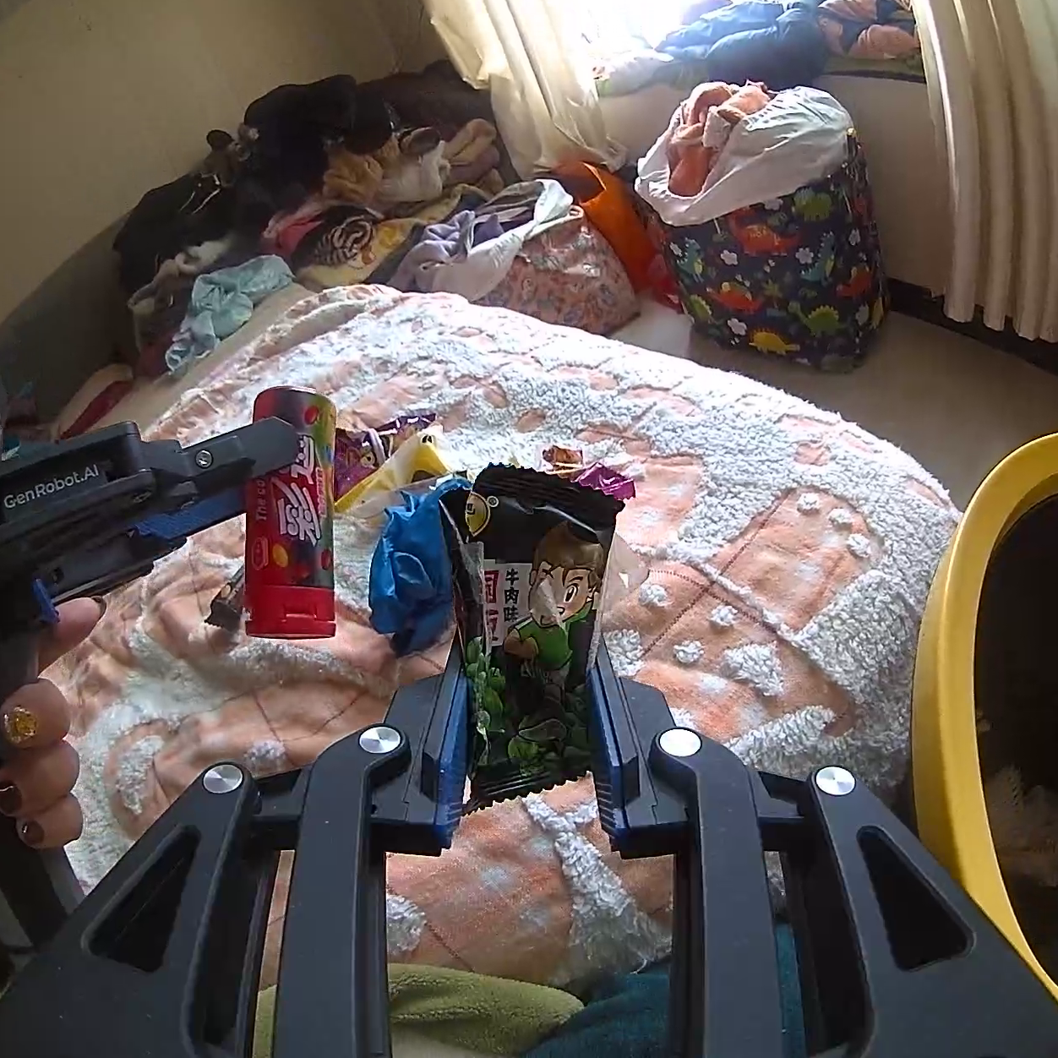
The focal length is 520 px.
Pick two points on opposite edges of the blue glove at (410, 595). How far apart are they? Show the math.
Real size ≈ 6.5 cm
Opposite edges: (402, 654), (424, 495)
Size in the image = √((424 - 402)² + (654 - 495)²) = 161 px
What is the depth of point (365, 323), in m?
0.55
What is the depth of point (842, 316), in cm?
86.8
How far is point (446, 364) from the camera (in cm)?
36.7
